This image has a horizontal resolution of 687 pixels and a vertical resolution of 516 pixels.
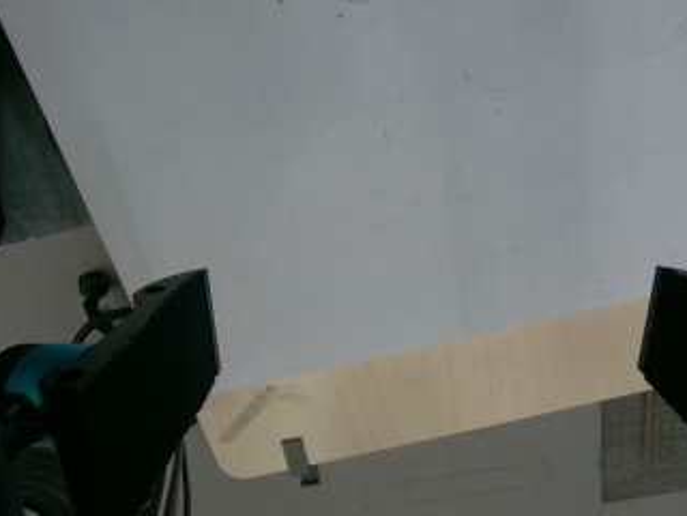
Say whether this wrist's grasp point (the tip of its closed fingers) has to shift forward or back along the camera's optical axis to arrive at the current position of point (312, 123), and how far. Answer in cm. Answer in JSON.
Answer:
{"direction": "forward", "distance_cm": 23.5}

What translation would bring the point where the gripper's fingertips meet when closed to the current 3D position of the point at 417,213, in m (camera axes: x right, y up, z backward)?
(0.043, 0.042, -0.258)

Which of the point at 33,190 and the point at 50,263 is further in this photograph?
the point at 50,263

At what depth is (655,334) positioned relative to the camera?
0.307 feet

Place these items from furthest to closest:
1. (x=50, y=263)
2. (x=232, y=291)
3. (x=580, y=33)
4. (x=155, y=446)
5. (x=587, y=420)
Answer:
(x=587, y=420) > (x=50, y=263) > (x=232, y=291) > (x=580, y=33) > (x=155, y=446)

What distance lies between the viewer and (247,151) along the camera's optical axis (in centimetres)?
35.4

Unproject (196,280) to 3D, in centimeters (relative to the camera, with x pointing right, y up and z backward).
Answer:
(-3.1, -0.5, -10.0)

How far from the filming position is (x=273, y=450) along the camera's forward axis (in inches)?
18.75

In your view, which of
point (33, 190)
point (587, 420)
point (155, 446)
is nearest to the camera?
point (155, 446)

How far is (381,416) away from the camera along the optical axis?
1.510 feet

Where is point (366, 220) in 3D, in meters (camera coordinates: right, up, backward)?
(0.019, 0.030, -0.372)

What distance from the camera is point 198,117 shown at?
0.346 meters

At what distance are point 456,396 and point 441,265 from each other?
14.9 cm

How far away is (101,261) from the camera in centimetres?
108.6

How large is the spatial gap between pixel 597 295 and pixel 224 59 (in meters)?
0.356

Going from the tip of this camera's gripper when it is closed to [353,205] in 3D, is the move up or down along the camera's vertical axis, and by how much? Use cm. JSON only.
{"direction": "up", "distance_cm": 4.8}

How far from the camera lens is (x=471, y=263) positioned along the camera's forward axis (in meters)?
0.384

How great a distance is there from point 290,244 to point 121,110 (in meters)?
0.154

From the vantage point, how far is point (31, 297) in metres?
1.120

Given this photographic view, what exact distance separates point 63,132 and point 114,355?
343 millimetres

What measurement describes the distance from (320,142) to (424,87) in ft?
0.282

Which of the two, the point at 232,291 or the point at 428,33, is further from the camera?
the point at 232,291

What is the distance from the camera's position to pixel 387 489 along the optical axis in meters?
1.359

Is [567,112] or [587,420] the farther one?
[587,420]

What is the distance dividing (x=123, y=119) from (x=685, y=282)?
1.185 ft

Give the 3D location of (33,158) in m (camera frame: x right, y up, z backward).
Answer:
(-0.284, 0.092, -0.447)

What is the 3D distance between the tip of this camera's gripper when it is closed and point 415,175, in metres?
0.260
